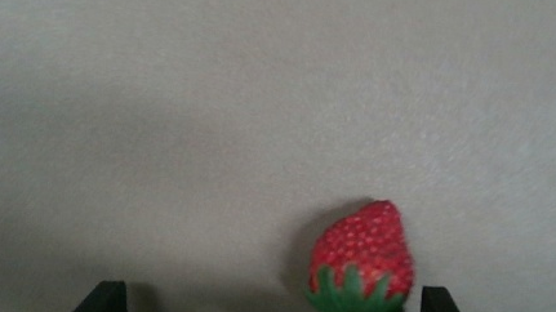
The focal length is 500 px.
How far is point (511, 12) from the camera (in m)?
0.171
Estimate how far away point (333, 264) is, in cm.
13.5
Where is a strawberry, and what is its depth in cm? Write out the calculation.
Position in the image: (360, 281)
Edge pixels: (312, 259), (412, 269)
Span in the image = √((412 − 312)² + (269 − 259)²) = 100 px
Physical span ≈ 2.8 cm
Distance = focal length × physical span ÷ span in the image = 500 × 2.8 ÷ 100 = 14.0 cm
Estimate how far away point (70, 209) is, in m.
0.151
